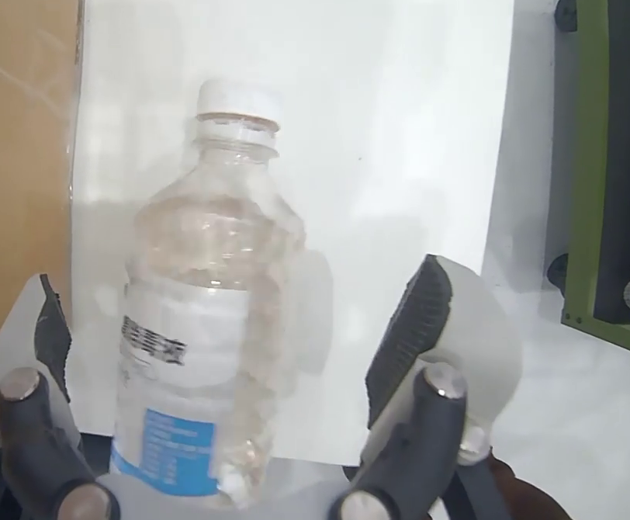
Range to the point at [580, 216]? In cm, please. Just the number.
71.5
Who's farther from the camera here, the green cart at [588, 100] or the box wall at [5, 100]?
green cart
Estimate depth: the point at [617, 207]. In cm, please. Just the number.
69.6
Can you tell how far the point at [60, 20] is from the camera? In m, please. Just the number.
0.133
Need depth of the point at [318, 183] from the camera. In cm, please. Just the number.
17.3
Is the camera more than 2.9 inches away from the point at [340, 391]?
yes
